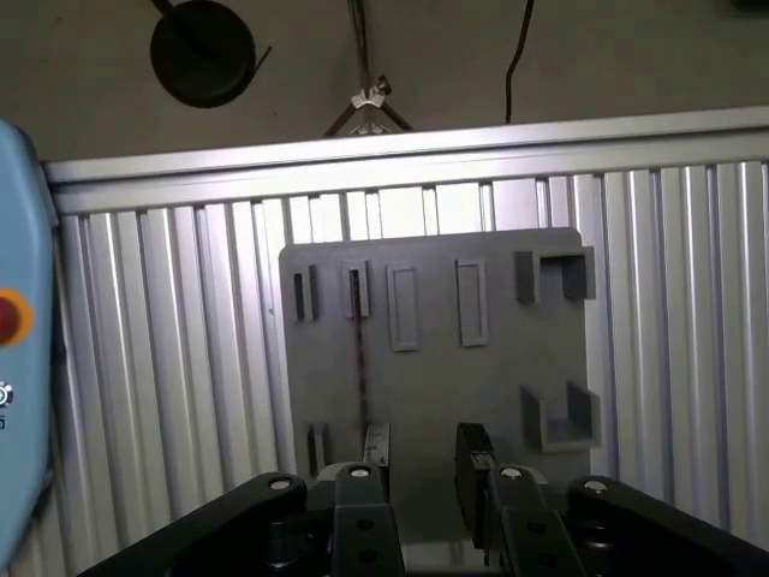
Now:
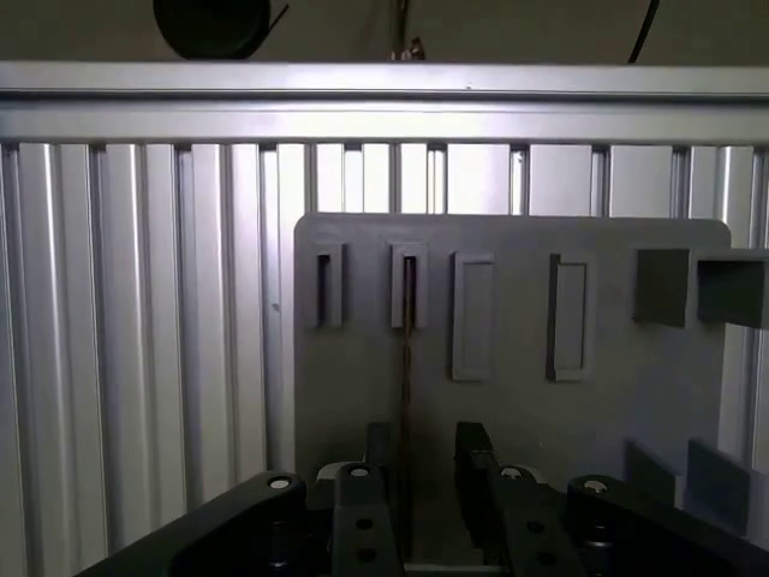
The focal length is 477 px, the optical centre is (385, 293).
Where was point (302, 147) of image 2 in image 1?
[279, 200]
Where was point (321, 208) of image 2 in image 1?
[296, 241]
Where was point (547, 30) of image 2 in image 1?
[506, 47]
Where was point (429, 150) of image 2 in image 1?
[367, 195]
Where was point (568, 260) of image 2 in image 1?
[464, 263]
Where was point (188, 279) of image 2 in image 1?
[208, 297]
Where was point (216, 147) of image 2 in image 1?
[222, 204]
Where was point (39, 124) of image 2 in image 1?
[101, 200]
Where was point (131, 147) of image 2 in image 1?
[164, 210]
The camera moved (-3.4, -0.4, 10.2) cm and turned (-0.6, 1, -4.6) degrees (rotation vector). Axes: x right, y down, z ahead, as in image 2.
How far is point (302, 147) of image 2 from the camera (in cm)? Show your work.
In image 1: (279, 200)
Lens distortion: small
Without the rotation = (279, 200) rotated by (0.6, -1, 4.6) degrees = (278, 186)
Parallax in y = 186 - 147 = 39 px
Pixels from centre = 186 - 293 = -107 px
Depth = (focal length × move down - pixels from centre × move ahead) / parallax = (477 × (-0.4) - (-107) × 10.2) / 39 = (-190.8 - (-1091.4)) / 39 = 900.6 / 39 = 23.1 cm
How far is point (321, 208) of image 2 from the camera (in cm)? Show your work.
In image 1: (296, 241)
Lens distortion: small
Without the rotation = (296, 241) rotated by (0.6, -1, 4.6) degrees = (292, 228)
Parallax in x = 292 - 321 = -29 px
Pixels from centre = 292 - 385 = -93 px
Depth = (focal length × move right - pixels from centre × move ahead) / parallax = (477 × (-3.4) - (-93) × 10.2) / (-29) = (-1621.8 - (-948.6)) / (-29) = -673.2 / (-29) = 23.2 cm
